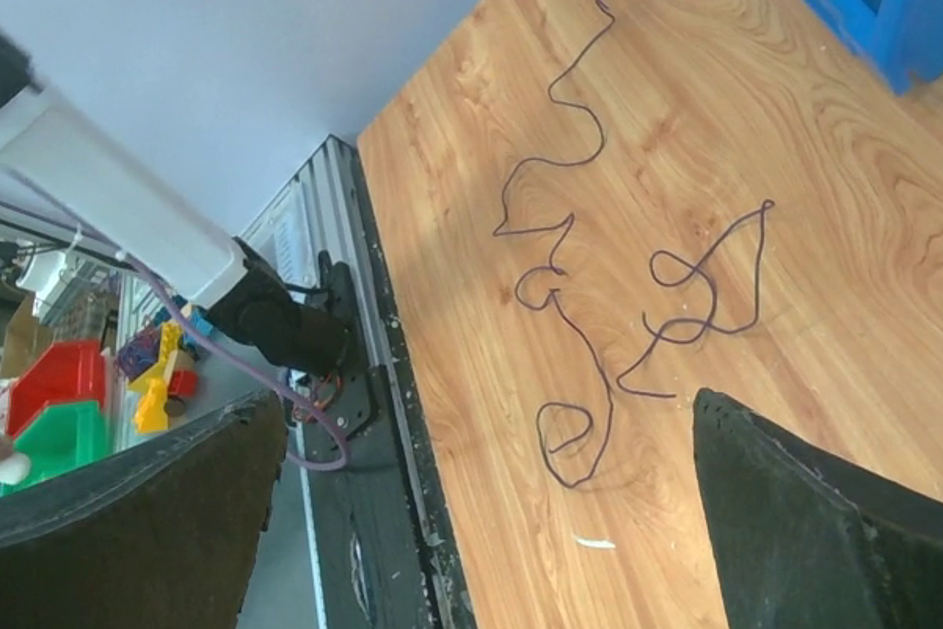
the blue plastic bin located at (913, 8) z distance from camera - 31.5 cm
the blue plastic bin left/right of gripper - Right
